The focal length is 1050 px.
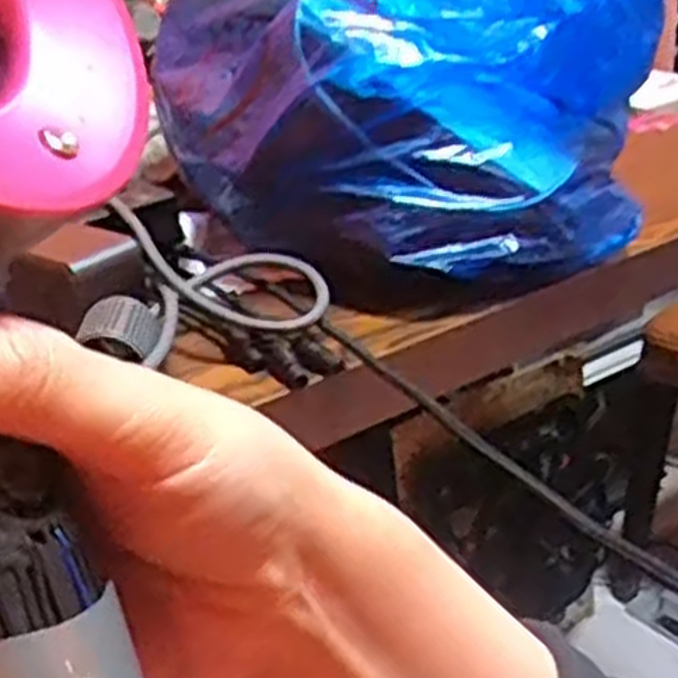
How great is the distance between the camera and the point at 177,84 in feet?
2.180

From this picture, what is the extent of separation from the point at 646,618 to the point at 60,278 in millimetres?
1150

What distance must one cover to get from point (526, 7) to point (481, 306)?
176 mm

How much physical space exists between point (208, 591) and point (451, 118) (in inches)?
16.76

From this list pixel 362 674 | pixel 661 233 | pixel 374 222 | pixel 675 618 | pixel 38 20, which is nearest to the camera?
pixel 38 20

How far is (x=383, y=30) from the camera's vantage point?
1.872ft

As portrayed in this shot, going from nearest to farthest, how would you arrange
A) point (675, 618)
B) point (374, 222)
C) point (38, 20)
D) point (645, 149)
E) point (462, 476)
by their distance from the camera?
point (38, 20)
point (374, 222)
point (645, 149)
point (462, 476)
point (675, 618)

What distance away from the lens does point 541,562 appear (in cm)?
125.5

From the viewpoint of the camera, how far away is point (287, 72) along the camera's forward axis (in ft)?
1.858

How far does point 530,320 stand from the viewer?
2.476ft

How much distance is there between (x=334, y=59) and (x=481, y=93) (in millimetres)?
88

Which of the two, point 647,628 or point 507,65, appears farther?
point 647,628

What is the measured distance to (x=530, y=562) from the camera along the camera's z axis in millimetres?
1252

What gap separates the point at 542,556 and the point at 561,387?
0.214 m

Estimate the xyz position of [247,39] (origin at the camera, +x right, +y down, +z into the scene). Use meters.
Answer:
(-0.053, -0.171, 0.622)

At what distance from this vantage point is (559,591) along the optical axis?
4.163 feet

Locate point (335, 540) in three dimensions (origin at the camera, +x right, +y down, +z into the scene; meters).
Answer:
(-0.001, 0.041, 0.214)

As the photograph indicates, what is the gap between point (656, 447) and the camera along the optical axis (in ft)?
4.683

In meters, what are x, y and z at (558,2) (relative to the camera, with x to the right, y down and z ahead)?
(0.120, -0.184, 0.598)

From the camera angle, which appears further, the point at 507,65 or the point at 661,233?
the point at 661,233

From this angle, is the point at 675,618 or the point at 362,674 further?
the point at 675,618

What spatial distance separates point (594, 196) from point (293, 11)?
20.4cm

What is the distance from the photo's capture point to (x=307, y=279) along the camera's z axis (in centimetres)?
56.0
